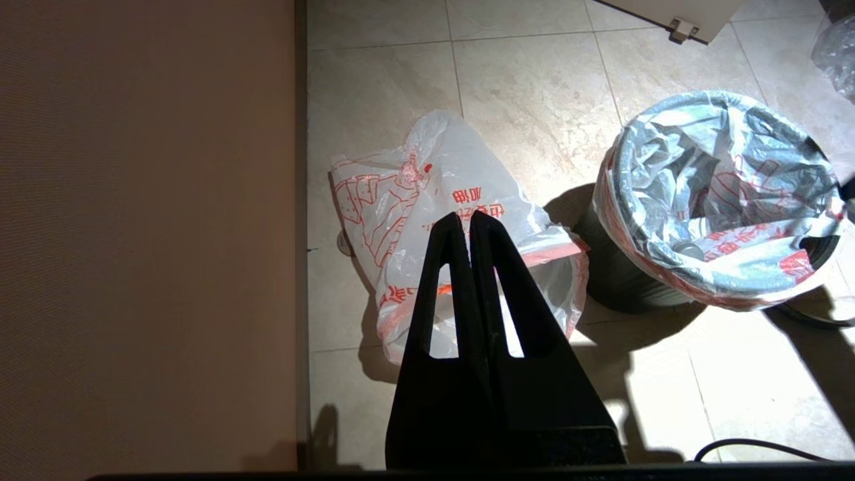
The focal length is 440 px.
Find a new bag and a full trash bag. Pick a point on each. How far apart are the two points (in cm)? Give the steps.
New bag: at (419, 210), depth ≈ 57.5 cm
Full trash bag: at (742, 246), depth ≈ 45.2 cm
Difference in the image plane ≈ 34.6 cm
Depth difference = 57.5 - 45.2 = 12.3 cm
Distance = sqrt(difference in the image plane^2 + depth difference^2) = sqrt(34.6^2 + 12.3^2) = 36.7 cm
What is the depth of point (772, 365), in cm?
67.4
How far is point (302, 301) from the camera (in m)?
0.653
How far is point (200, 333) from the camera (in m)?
0.294
